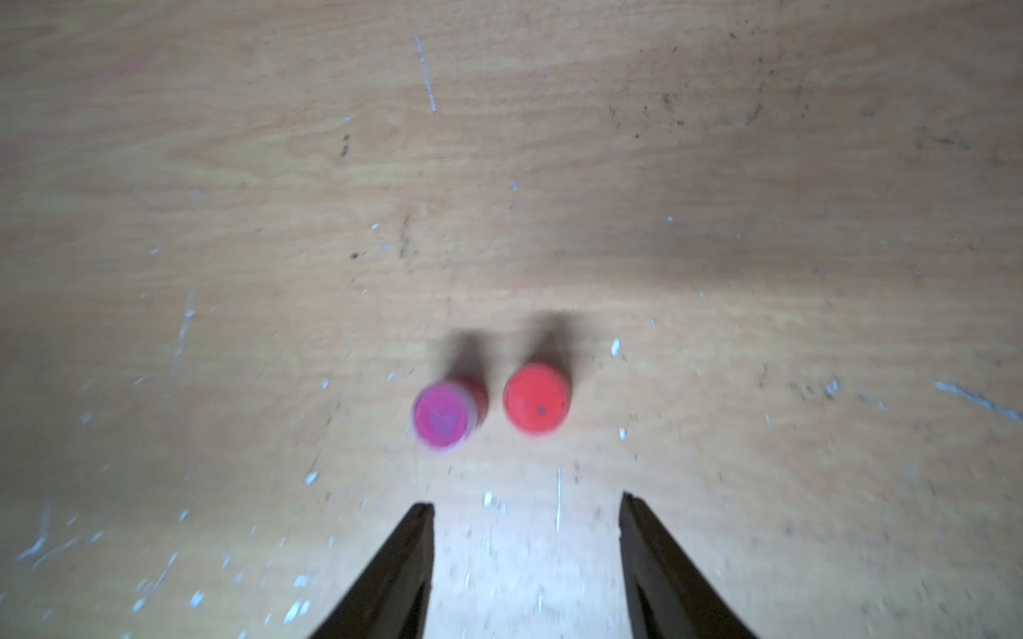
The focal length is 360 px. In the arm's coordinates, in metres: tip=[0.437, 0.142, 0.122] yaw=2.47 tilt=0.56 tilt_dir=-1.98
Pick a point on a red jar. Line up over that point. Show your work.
Red jar: pixel (536, 400)
Where the gripper would land: (551, 427)
Offset right in the picture ≈ -0.004 m
Offset up in the picture ≈ 0.018 m
Picture right, in the arm's axes = (cos(yaw), sin(yaw)) = (cos(2.47), sin(2.47)) = (-0.783, 0.622)
Picture up, in the arm's axes = (-sin(yaw), cos(yaw)) = (-0.622, -0.783)
Move = offset right × picture right + offset up × picture up = -0.004 × (-0.783, 0.622) + 0.018 × (-0.622, -0.783) = (-0.008, -0.017) m
New position = tip + move = (0.437, 0.142) + (-0.008, -0.017) = (0.429, 0.125) m
Distance to move = √((-0.008)² + (-0.017)²) = 0.019 m
Lined up already (within 0.02 m)? 0.019 < 0.02, so yes
